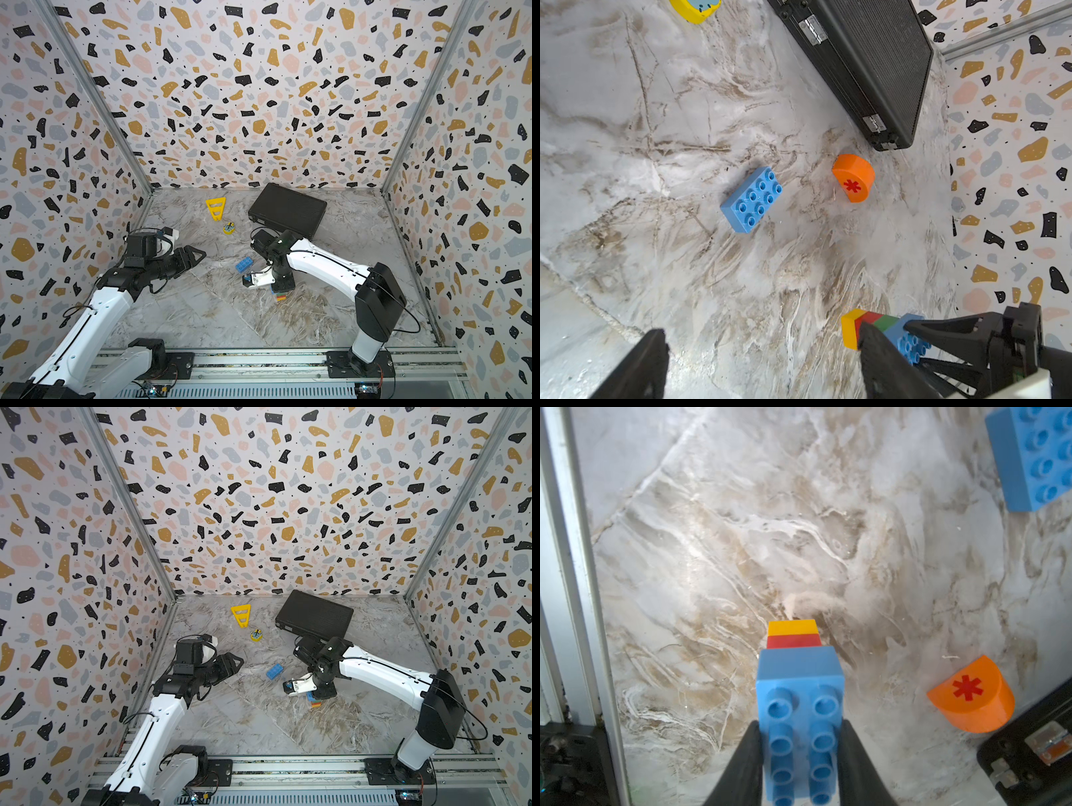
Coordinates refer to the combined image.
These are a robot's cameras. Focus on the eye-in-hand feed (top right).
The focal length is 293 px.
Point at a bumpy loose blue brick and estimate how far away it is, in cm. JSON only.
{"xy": [752, 200], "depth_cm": 28.3}
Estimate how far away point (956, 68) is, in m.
0.814
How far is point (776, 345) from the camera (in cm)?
31.9
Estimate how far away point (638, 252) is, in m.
0.233
